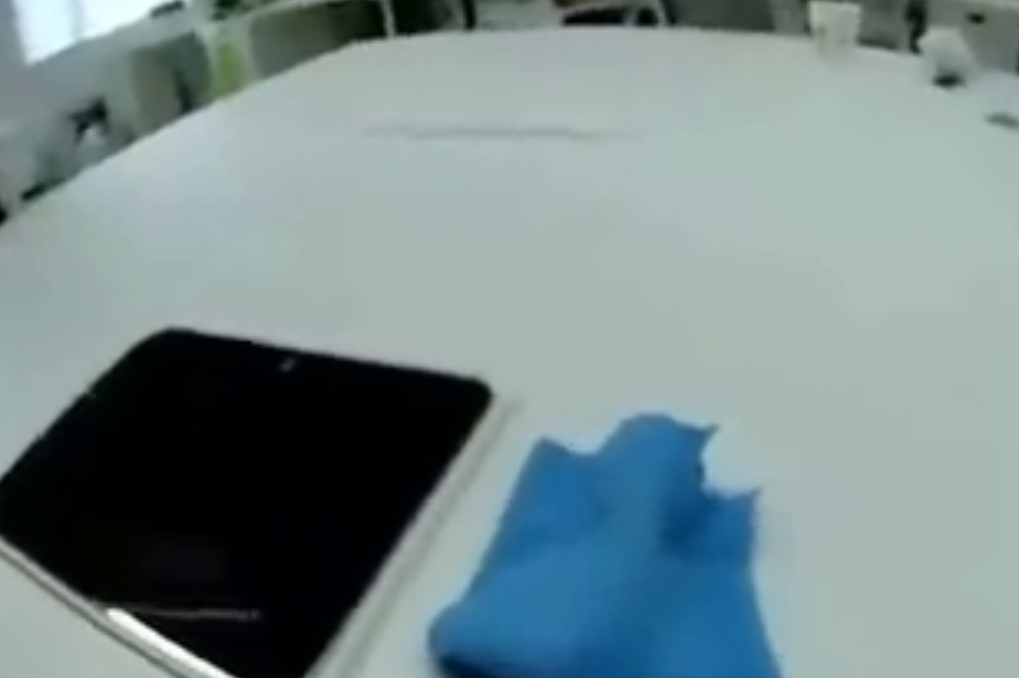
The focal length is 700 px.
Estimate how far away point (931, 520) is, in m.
0.22
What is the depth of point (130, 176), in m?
0.68
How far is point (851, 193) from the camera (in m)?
0.44
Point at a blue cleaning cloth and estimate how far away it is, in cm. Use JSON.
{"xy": [607, 610], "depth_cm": 18.4}
